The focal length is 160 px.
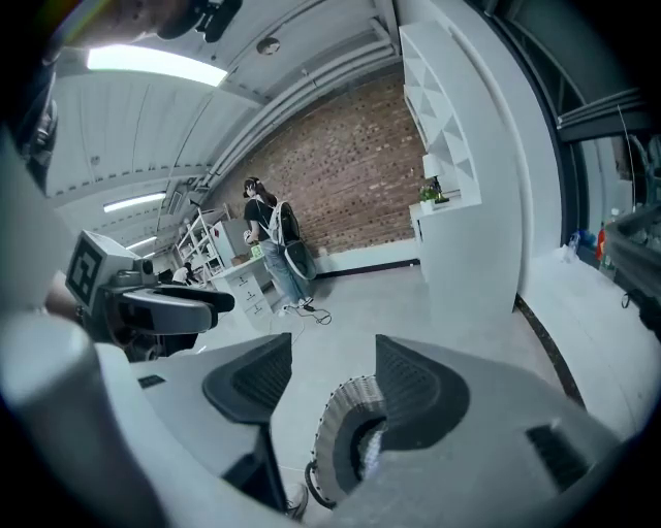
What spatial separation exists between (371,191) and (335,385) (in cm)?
192.3

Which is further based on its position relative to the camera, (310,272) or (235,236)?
(235,236)

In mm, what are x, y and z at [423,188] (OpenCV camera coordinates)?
(520, -397, 748)

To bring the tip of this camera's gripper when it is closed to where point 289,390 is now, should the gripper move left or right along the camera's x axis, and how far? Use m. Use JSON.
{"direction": "left", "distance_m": 0.249}

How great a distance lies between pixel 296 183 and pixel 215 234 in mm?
1759

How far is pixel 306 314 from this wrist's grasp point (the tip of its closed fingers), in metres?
1.638

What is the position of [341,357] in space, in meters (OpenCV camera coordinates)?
(0.073, 0.669, 0.956)

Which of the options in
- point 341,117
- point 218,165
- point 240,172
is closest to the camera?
point 341,117

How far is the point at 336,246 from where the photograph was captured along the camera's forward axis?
7.390ft

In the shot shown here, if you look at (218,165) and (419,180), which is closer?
(419,180)

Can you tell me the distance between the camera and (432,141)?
0.991m

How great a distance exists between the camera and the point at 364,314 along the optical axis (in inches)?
52.33

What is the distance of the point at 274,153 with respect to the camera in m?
2.064

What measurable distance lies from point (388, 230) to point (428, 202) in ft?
3.701

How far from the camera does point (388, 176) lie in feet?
5.346

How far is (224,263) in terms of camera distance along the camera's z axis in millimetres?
2629

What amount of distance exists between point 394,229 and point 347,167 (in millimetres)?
968

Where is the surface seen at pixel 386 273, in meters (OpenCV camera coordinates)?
(0.717, 0.186, 1.915)

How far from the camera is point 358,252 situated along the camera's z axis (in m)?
2.114

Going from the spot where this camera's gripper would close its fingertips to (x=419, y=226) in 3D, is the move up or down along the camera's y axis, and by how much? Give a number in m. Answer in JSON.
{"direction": "up", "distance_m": 0.231}

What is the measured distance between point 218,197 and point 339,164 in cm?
290.3

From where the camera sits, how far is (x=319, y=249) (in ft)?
7.795

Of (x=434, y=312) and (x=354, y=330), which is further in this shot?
(x=354, y=330)

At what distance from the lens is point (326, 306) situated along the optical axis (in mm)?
1653

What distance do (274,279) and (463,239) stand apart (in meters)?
2.384

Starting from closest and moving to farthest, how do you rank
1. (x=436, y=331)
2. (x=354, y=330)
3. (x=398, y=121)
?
1. (x=436, y=331)
2. (x=354, y=330)
3. (x=398, y=121)

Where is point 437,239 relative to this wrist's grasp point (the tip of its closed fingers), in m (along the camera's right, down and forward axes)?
(0.576, -0.157, 0.627)
